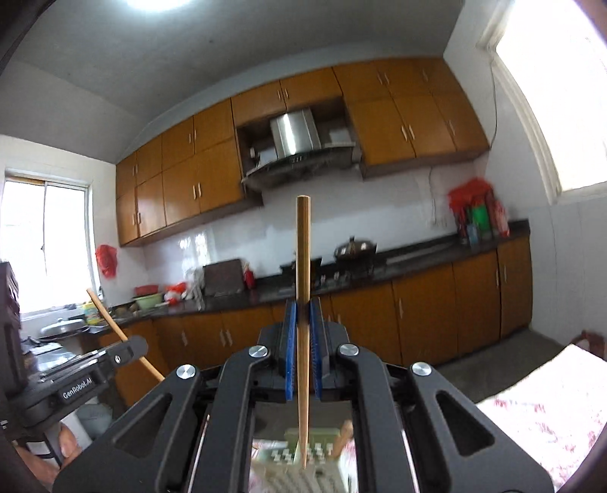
### Depth to the point at (190, 262), please.
2.19 m

### How far is the point at (172, 82) away from the point at (231, 128)?
0.85 m

### Which one is more distant from the lens: the point at (232, 138) or the point at (183, 371)?
The point at (232, 138)

